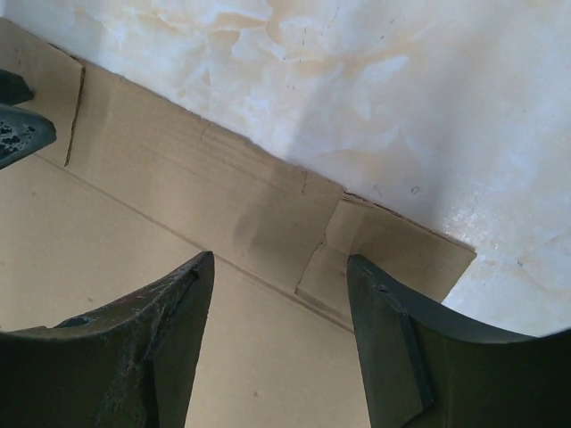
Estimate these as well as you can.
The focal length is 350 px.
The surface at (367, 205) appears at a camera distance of 146 millimeters.
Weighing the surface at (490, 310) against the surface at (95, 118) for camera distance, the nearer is the surface at (490, 310).
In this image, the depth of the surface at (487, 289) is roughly 142 millimeters.
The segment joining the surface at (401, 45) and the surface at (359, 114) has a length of 28 millimeters.
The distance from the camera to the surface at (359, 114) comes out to 138 millimeters.
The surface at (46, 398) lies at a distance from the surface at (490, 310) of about 152 millimeters.
